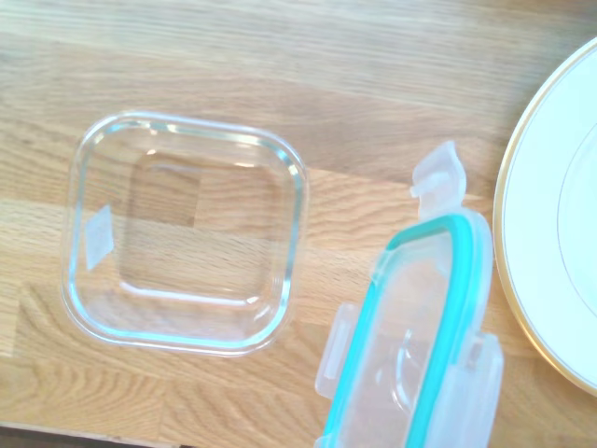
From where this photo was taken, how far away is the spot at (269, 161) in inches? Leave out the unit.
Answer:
14.1
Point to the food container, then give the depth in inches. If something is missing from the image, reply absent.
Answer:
(182, 233), 14.2 inches
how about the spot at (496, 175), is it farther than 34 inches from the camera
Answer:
nope
